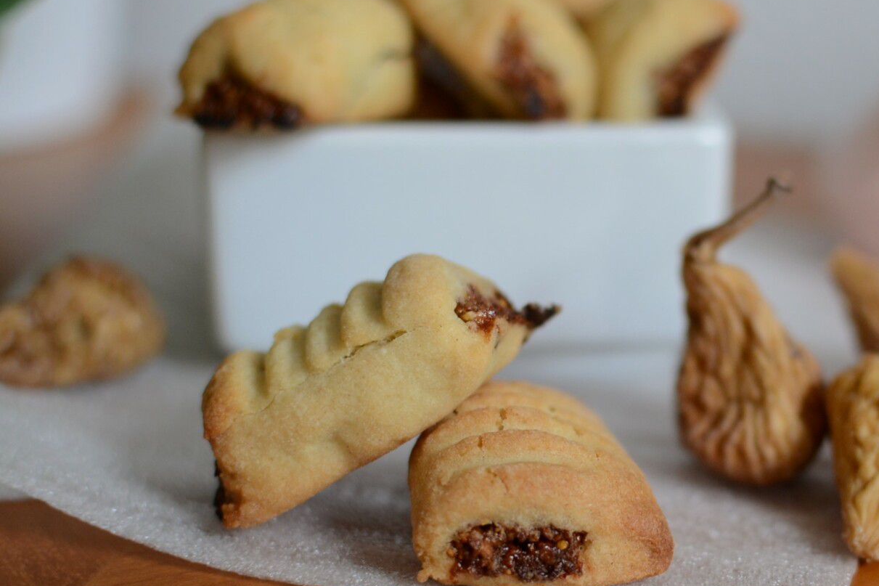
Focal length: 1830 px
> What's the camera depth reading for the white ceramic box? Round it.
37 centimeters.
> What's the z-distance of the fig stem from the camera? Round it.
33 centimeters.
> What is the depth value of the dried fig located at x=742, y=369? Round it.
33 centimeters.
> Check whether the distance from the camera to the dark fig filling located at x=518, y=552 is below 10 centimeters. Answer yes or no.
No.
